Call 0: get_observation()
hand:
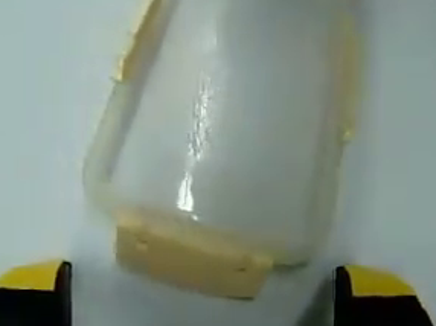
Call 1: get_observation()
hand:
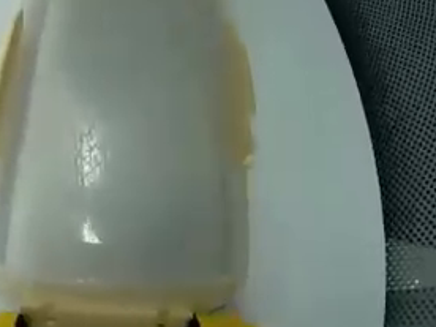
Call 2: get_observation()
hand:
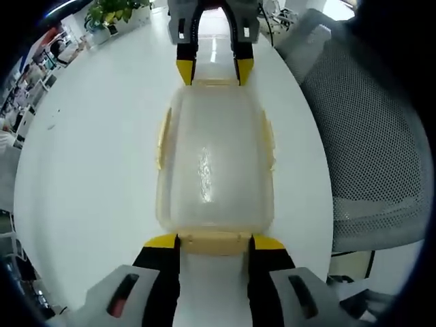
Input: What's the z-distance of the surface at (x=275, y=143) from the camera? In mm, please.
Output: 154 millimeters
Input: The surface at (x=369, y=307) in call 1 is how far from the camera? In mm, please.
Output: 156 millimeters
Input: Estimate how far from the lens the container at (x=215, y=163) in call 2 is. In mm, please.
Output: 144 millimeters
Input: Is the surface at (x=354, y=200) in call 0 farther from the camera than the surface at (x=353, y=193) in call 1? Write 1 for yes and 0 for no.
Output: 0
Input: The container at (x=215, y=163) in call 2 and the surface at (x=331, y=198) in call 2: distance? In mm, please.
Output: 152 millimeters
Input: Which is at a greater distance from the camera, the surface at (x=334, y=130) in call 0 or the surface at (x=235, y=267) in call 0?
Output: the surface at (x=334, y=130) in call 0
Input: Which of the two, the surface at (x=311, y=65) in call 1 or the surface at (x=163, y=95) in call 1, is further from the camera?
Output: the surface at (x=311, y=65) in call 1
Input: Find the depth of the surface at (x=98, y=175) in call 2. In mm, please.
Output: 143 millimeters
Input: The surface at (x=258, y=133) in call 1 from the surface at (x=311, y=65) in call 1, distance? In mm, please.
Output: 64 millimeters
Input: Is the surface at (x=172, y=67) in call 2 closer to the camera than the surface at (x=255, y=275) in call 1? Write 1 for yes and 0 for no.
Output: 0
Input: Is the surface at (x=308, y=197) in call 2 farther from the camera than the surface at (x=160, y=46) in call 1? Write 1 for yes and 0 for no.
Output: 0
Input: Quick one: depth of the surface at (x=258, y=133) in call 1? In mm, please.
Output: 163 millimeters
